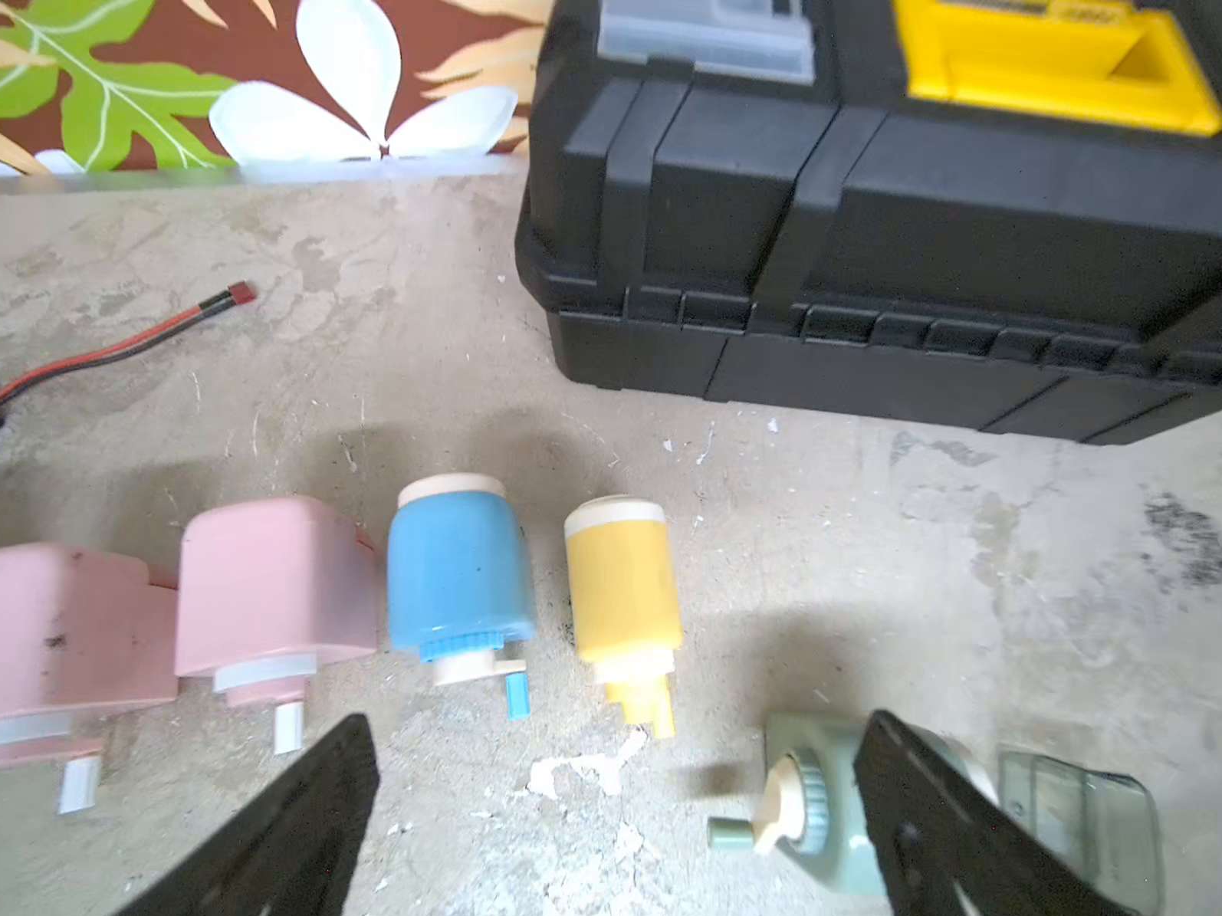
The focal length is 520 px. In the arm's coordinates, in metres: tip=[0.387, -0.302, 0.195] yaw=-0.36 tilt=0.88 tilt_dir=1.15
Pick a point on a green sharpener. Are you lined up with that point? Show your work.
Green sharpener: pixel (810, 802)
Going straight down, the gripper lands at: (598, 708)
Offset right in the image ~ 0.079 m
Offset up in the image ~ -0.029 m
Image right, in the arm's axes = (cos(yaw), sin(yaw)) = (cos(-0.36), sin(-0.36)) = (0.936, -0.352)
Image up, in the arm's axes = (-sin(yaw), cos(yaw)) = (0.352, 0.936)
Move = offset right * image right + offset up * image up = 0.079 * (0.936, -0.352) + (-0.029) * (0.352, 0.936) = (0.064, -0.055) m
New position = tip + move = (0.387, -0.302) + (0.064, -0.055) = (0.451, -0.357) m
Length of the move = sqrt(0.064**2 + (-0.055)**2) = 0.084 m
Lined up (within 0.02 m)? 0.084 >= 0.02, so no
